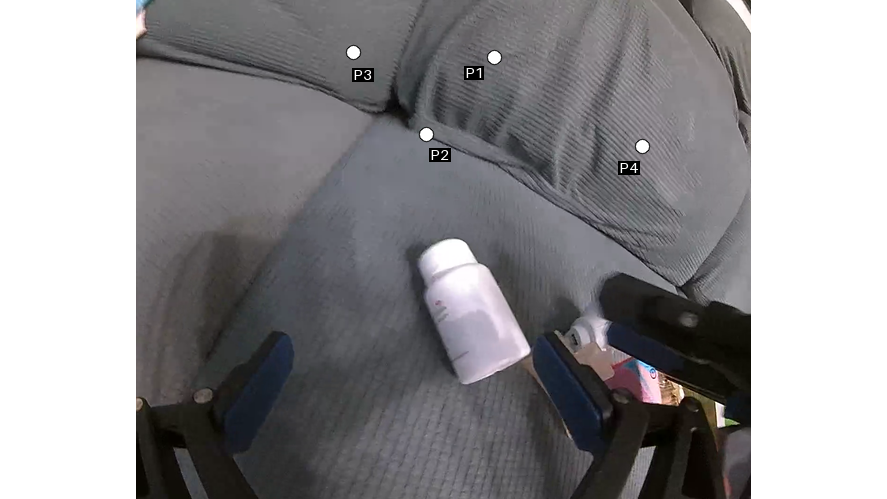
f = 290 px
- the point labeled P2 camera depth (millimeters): 312
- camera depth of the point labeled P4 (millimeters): 287
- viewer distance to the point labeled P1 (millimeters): 259
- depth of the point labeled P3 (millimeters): 256
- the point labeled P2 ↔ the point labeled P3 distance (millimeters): 132
